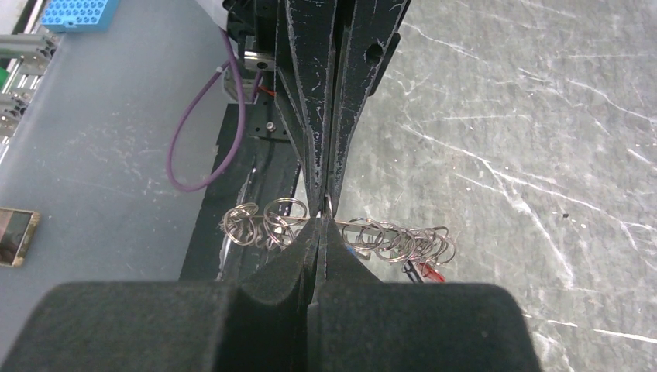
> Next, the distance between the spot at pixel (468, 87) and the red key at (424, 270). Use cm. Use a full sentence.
Measured point to point, the spot at pixel (468, 87) and the red key at (424, 270) are 23.4 cm apart.
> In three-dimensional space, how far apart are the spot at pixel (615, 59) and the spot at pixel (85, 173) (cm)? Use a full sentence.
The distance separating the spot at pixel (615, 59) and the spot at pixel (85, 173) is roughly 72.7 cm.
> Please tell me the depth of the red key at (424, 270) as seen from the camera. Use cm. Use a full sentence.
The distance from the camera to the red key at (424, 270) is 36.2 cm.
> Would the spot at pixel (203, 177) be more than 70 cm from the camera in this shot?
No
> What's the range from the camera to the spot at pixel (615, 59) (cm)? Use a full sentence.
The z-distance from the camera to the spot at pixel (615, 59) is 39.9 cm.
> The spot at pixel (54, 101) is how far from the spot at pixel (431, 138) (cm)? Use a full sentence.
Between the spot at pixel (431, 138) and the spot at pixel (54, 101), the distance is 61.1 cm.
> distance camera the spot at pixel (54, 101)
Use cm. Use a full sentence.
Seen from the camera, the spot at pixel (54, 101) lies at a depth of 55.7 cm.
